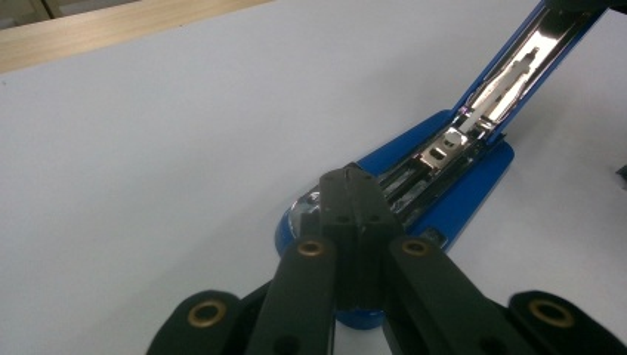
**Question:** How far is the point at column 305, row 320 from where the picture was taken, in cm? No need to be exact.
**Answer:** Looks like 5cm.

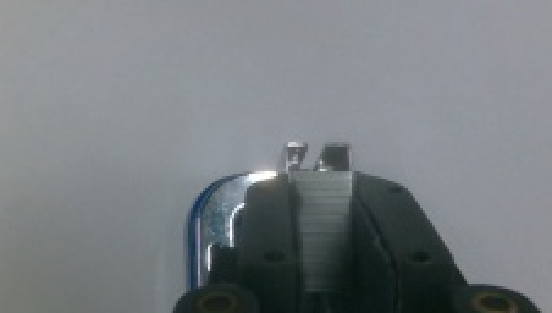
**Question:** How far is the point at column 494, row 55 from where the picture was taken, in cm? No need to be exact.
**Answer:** Looks like 18cm.

